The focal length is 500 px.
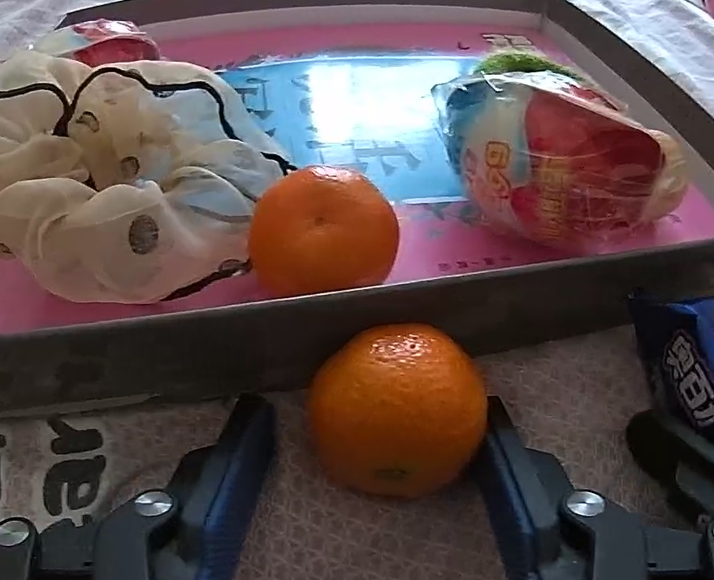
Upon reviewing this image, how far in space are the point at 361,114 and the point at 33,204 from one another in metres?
0.138

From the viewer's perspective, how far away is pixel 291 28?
257mm

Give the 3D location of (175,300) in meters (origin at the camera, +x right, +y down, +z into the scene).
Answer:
(-0.049, 0.003, 0.128)

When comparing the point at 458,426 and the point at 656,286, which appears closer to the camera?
the point at 458,426

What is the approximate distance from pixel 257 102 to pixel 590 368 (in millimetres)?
168

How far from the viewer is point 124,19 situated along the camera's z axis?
234mm

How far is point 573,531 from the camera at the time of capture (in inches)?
2.84

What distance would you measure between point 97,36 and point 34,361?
123mm

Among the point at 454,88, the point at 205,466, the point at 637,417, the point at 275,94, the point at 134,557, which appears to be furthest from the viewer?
the point at 275,94

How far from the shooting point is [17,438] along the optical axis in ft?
0.353

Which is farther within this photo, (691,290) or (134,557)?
(691,290)

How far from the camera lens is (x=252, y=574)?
3.87 inches

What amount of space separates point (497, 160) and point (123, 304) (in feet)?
0.346

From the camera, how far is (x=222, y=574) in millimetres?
76

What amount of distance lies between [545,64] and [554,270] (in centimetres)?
14.3

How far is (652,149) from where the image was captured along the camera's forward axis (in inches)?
4.20

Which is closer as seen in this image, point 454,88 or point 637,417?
point 637,417

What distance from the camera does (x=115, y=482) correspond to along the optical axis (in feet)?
0.348

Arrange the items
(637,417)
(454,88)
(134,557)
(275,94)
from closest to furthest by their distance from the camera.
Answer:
1. (134,557)
2. (637,417)
3. (454,88)
4. (275,94)

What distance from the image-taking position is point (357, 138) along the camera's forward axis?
18.9 centimetres

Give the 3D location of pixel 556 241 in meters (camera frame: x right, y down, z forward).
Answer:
(0.056, -0.013, 0.134)

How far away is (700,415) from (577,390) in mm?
37

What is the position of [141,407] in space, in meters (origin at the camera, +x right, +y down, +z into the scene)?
(-0.055, 0.030, 0.118)
